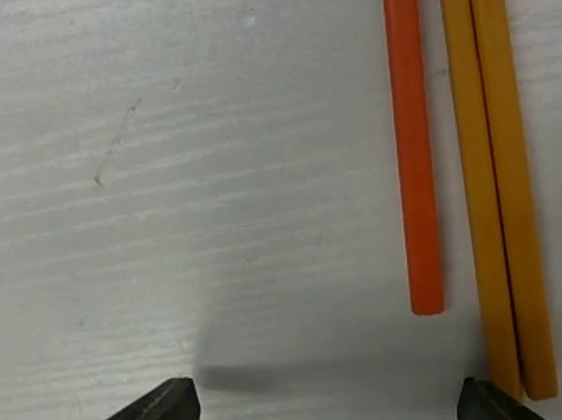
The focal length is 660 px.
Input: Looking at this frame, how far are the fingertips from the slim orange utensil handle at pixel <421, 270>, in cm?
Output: 3.6
